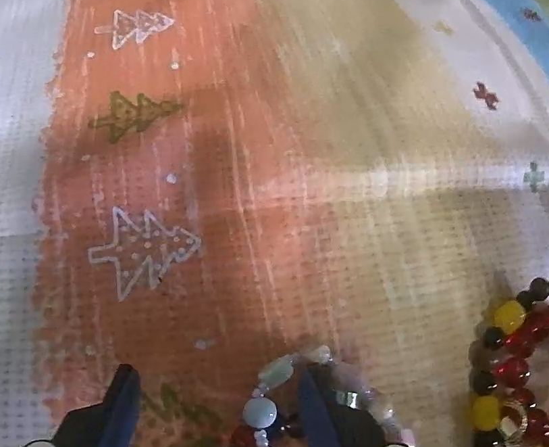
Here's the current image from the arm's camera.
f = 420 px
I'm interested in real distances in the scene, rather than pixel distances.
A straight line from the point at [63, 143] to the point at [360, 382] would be 15.4 cm long.
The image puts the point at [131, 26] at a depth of 20.1 cm.
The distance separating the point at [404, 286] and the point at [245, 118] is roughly 9.7 cm.
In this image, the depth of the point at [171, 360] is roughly 13.1 cm.
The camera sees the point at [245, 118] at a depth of 18.0 cm.
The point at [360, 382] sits 13.7 cm from the camera.
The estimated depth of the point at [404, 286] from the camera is 15.6 cm.
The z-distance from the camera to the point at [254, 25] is 21.3 cm.
